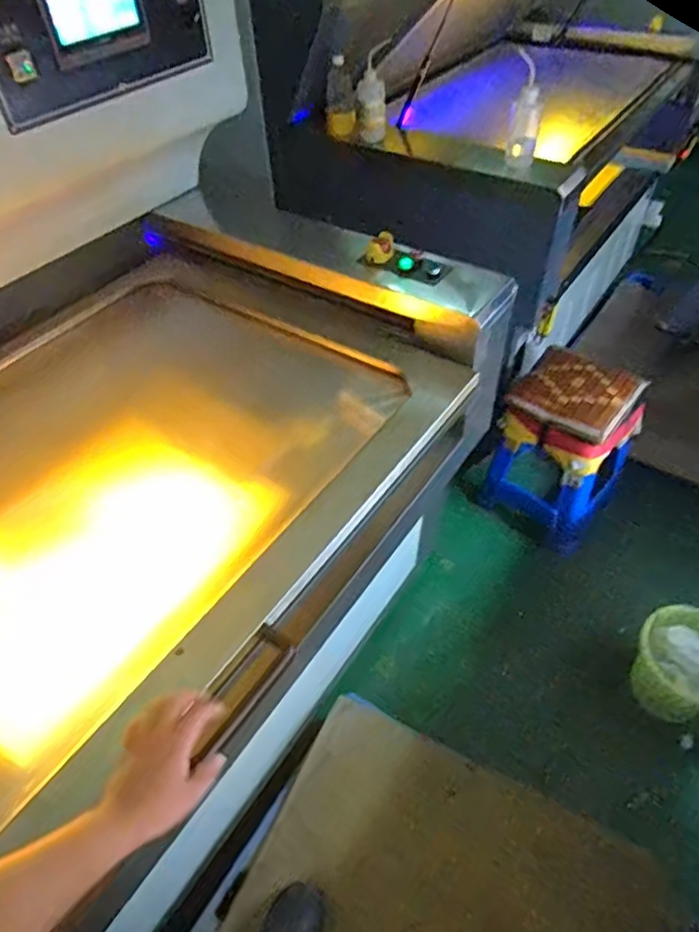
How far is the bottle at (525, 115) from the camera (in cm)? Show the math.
Edge pixels: (522, 46), (509, 167)
Physical size ≈ 30.0 cm
Size in pixels = sqrt((522 - 509)^2 + (167 - 46)^2) = 122 px
Focal length ≈ 590 px
Depth = focal length * physical size / size in pixels = 590 * 30.0 / 122 = 145.1 cm
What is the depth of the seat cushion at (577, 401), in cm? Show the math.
Edge pixels: (506, 403), (649, 384)
Physical size ≈ 42.4 cm
Size in pixels = sqrt((649 - 506)^2 + (403 - 384)^2) = 144 px
Depth = focal length * physical size / size in pixels = 590 * 42.4 / 144 = 173.7 cm
